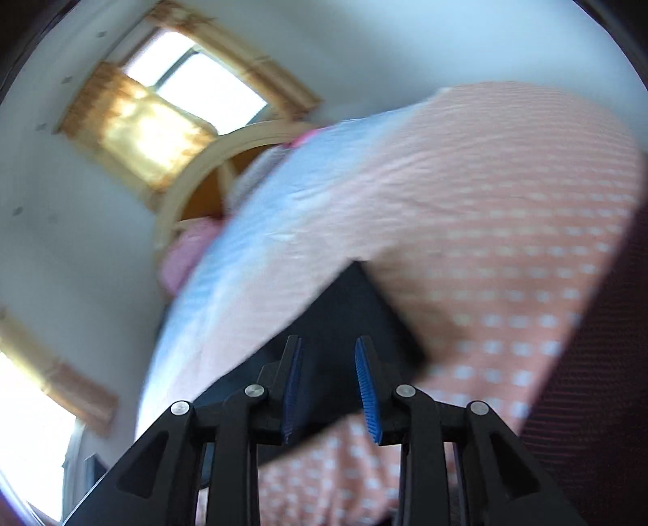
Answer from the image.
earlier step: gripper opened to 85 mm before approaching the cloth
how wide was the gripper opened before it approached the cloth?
it was opened to 85 mm.
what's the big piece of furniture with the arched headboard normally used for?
sleeping and resting
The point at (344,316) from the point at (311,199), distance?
Somewhere around 38.6 centimetres.
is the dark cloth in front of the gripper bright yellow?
no, it's black.
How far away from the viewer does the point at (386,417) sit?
About 6.6 centimetres from the camera.
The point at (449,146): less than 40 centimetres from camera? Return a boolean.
True
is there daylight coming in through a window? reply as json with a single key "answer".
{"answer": "yes"}
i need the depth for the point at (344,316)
Its depth is about 21.4 centimetres.
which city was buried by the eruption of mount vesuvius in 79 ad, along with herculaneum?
pompeii was buried by that eruption.
